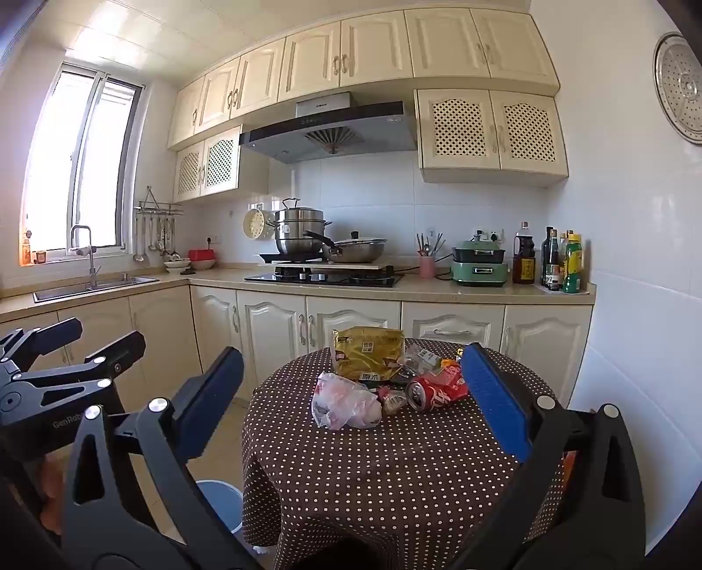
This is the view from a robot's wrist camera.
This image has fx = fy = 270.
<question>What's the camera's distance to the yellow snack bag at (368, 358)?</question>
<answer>It's 45.1 cm away.</answer>
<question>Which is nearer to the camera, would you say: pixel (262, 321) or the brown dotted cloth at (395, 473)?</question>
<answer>The brown dotted cloth at (395, 473), by the look of it.</answer>
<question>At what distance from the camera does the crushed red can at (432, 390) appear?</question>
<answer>The camera is 38.0 cm from the crushed red can at (432, 390).</answer>
